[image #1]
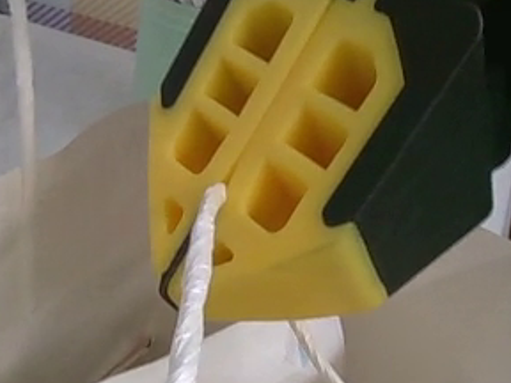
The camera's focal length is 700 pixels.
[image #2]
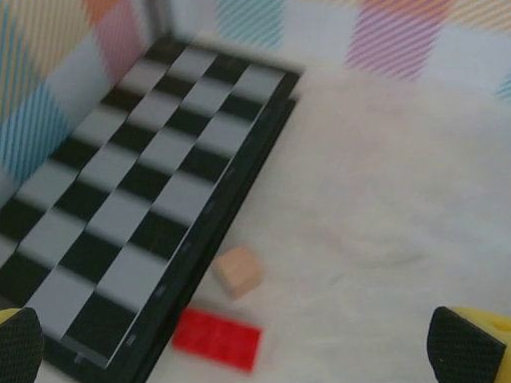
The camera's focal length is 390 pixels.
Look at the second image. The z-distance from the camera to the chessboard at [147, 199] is 33.5 centimetres.
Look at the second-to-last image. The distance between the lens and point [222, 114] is 12.9 centimetres.
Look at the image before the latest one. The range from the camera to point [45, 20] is 85.8 centimetres.
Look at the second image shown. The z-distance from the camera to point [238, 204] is 37.4 centimetres.
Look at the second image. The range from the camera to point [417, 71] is 47.9 centimetres.
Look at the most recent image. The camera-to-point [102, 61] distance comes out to 44.9 centimetres.
